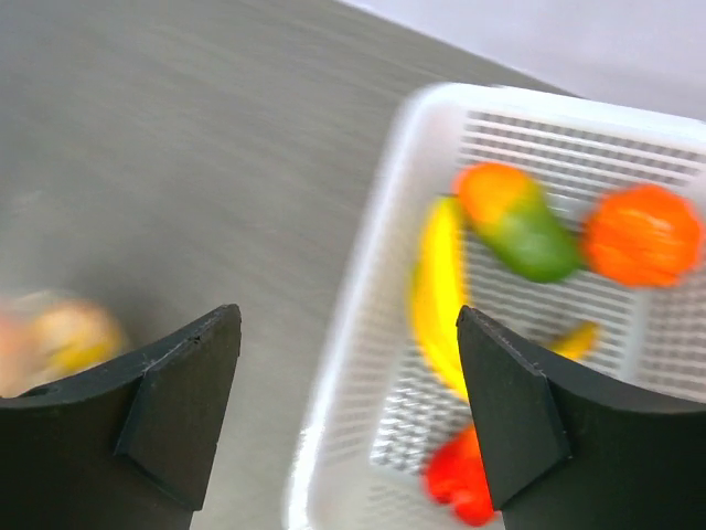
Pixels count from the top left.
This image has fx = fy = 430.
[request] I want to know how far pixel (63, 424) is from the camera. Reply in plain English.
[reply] Looking through the camera, pixel (63, 424) is about 6.0 centimeters away.
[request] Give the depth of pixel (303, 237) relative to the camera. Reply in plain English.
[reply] The range from the camera to pixel (303, 237) is 42.6 centimeters.
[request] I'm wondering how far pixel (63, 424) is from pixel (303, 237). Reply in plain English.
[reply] From pixel (303, 237) to pixel (63, 424) it is 36.9 centimeters.
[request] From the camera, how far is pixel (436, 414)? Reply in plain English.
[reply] From where the picture was taken, pixel (436, 414) is about 37.0 centimeters away.
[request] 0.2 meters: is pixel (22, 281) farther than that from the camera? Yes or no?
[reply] Yes.
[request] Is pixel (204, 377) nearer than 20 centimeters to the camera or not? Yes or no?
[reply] Yes.
